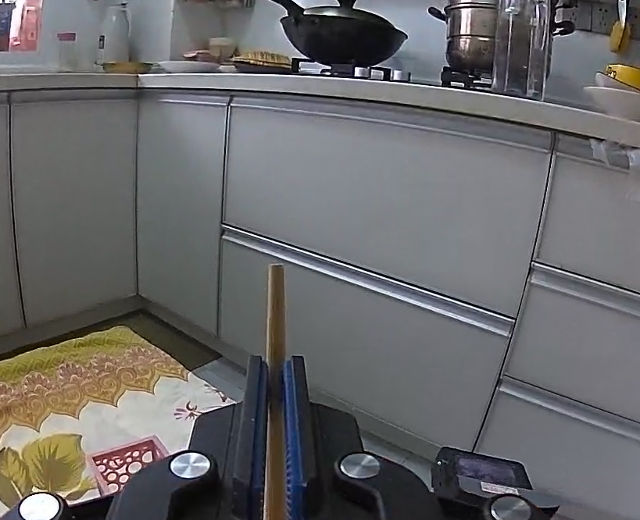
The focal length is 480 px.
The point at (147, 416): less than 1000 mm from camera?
yes
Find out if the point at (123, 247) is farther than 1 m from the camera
yes
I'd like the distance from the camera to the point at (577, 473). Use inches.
approximately 30.3 in
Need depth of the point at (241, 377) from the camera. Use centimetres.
approximately 128.1 cm
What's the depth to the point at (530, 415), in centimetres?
approximately 81.4 cm
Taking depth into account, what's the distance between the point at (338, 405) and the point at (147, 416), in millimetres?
approximately 572 mm
